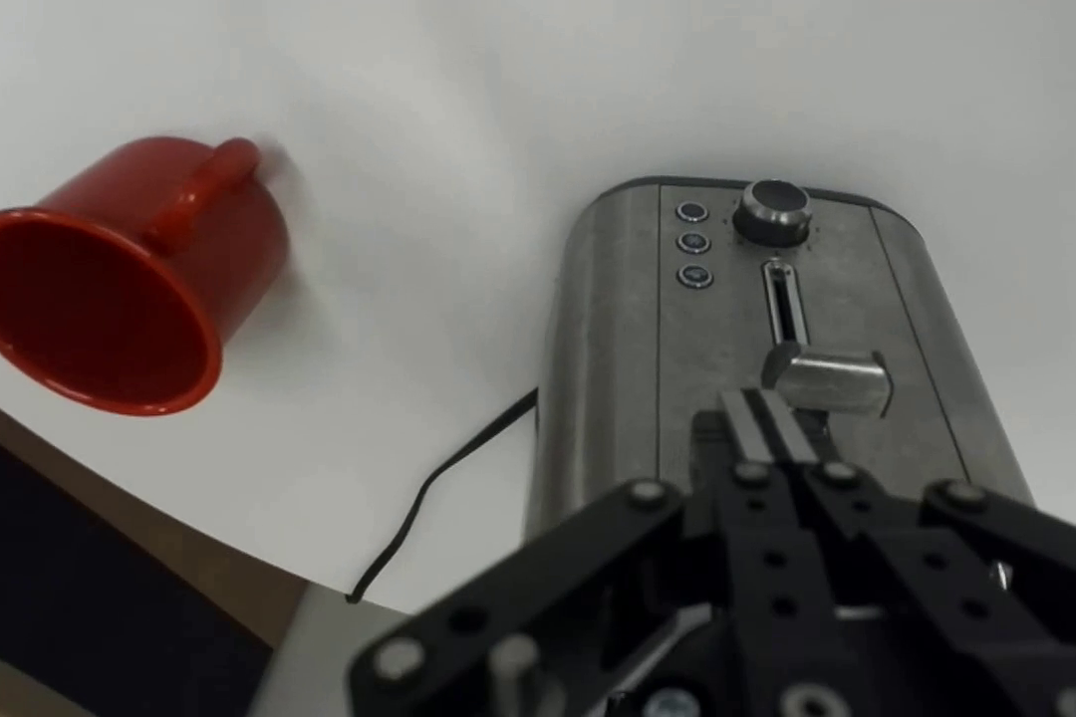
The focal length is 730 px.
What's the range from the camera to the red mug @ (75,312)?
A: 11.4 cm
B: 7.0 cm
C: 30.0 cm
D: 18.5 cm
C
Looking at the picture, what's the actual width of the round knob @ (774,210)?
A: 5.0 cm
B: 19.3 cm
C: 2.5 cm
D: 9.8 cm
C
